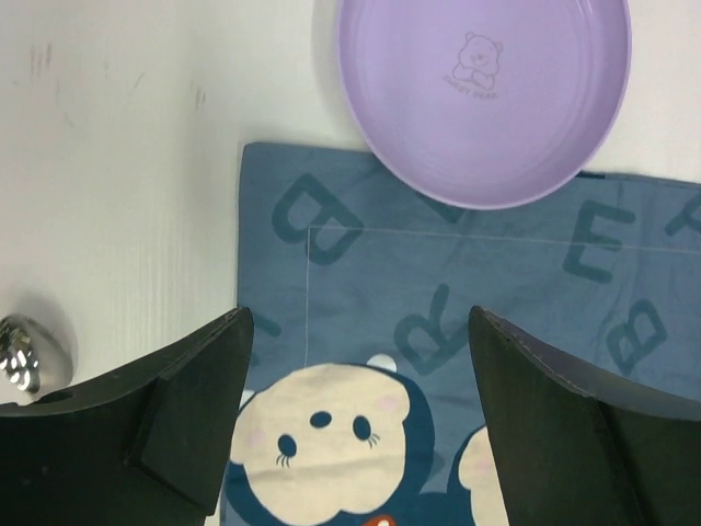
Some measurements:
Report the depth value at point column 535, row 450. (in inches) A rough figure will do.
~4 in

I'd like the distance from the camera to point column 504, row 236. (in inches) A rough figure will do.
~12 in

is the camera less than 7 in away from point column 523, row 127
Nope

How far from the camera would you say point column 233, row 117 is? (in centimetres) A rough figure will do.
~27 cm

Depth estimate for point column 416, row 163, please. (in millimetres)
~290 mm

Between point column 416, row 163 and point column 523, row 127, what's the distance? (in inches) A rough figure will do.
~3 in

